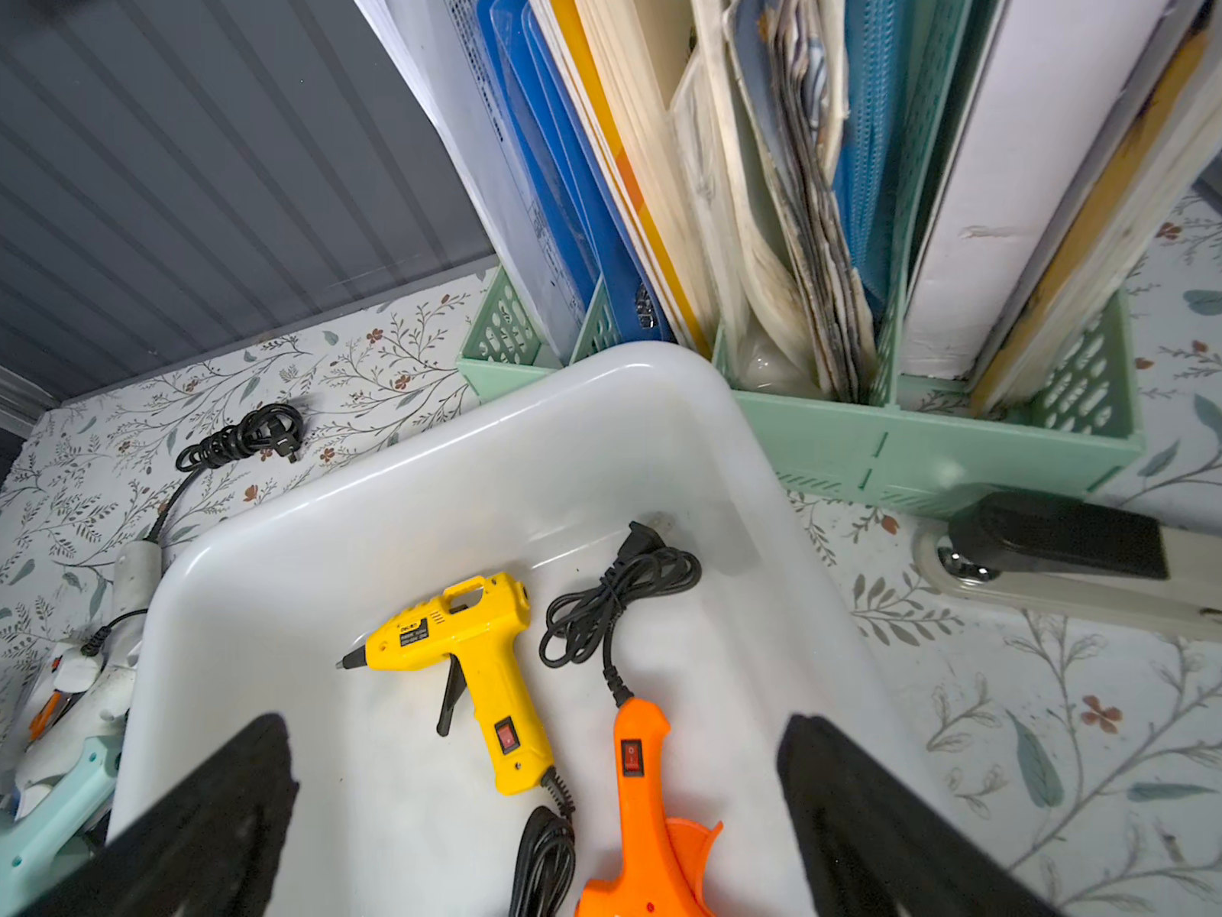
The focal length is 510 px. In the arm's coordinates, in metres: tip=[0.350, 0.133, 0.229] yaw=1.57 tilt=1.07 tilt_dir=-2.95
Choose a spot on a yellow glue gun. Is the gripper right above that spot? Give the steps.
Yellow glue gun: pixel (469, 643)
Going straight down, the gripper lands at: (681, 785)
Gap right in the picture ~ -0.113 m
Gap up in the picture ~ 0.067 m
Picture right, in the arm's axes = (cos(yaw), sin(yaw)) = (cos(1.57), sin(1.57)) = (0.001, 1.000)
Picture up, in the arm's axes = (-sin(yaw), cos(yaw)) = (-1.000, 0.001)
Move = gap right * picture right + gap up * picture up = -0.113 * (0.001, 1.000) + 0.067 * (-1.000, 0.001) = (-0.067, -0.113) m
Goal = tip + move = (0.350, 0.133) + (-0.067, -0.113) = (0.283, 0.020) m
Distance to move = sqrt((-0.067)**2 + (-0.113)**2) = 0.131 m
Lined up (within 0.02 m)? 0.131 >= 0.02, so no
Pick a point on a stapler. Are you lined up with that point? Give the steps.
Stapler: pixel (1104, 564)
Going straight down, the gripper lands at: (681, 785)
Gap right in the picture ~ 0.189 m
Gap up in the picture ~ 0.072 m
Picture right, in the arm's axes = (cos(yaw), sin(yaw)) = (cos(1.57), sin(1.57)) = (0.001, 1.000)
Picture up, in the arm's axes = (-sin(yaw), cos(yaw)) = (-1.000, 0.001)
Move = gap right * picture right + gap up * picture up = 0.189 * (0.001, 1.000) + 0.072 * (-1.000, 0.001) = (-0.072, 0.189) m
Goal = tip + move = (0.350, 0.133) + (-0.072, 0.189) = (0.278, 0.322) m
Distance to move = sqrt((-0.072)**2 + 0.189**2) = 0.202 m
Lined up (within 0.02 m)? 0.202 >= 0.02, so no
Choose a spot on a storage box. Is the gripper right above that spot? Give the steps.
Storage box: pixel (390, 476)
Going straight down, the gripper lands at: (681, 785)
Gap right in the picture ~ -0.119 m
Gap up in the picture ~ 0.125 m
Picture right, in the arm's axes = (cos(yaw), sin(yaw)) = (cos(1.57), sin(1.57)) = (0.001, 1.000)
Picture up, in the arm's axes = (-sin(yaw), cos(yaw)) = (-1.000, 0.001)
Move = gap right * picture right + gap up * picture up = -0.119 * (0.001, 1.000) + 0.125 * (-1.000, 0.001) = (-0.125, -0.119) m
Goal = tip + move = (0.350, 0.133) + (-0.125, -0.119) = (0.225, 0.014) m
Distance to move = sqrt((-0.125)**2 + (-0.119)**2) = 0.173 m
Lined up (within 0.02 m)? 0.173 >= 0.02, so no
